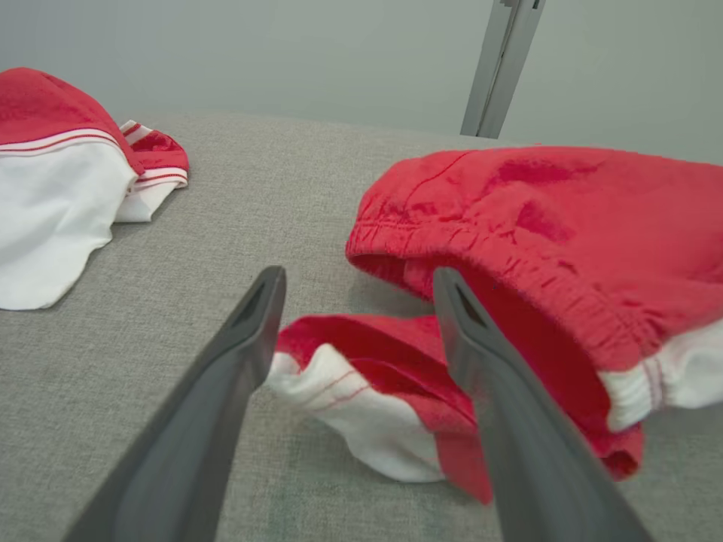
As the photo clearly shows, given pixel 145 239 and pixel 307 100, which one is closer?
pixel 145 239

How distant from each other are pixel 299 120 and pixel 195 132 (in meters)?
0.11

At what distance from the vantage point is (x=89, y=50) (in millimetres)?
604

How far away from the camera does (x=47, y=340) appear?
169mm

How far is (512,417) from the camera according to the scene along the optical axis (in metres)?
0.07

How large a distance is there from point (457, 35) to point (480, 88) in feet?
0.32

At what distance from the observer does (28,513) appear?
12.4 cm

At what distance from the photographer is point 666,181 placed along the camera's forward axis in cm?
19.6

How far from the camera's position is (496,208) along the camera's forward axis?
0.16m

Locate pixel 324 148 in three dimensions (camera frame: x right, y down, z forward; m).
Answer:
(-0.033, -0.112, 0.331)

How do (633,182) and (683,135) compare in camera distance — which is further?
(683,135)

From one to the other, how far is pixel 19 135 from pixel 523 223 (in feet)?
0.97

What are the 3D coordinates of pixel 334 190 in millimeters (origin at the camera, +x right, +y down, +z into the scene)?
(-20, -61, 274)

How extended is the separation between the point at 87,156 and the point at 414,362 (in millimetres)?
224

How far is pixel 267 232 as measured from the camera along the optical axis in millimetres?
233

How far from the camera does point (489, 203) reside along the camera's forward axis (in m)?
0.16
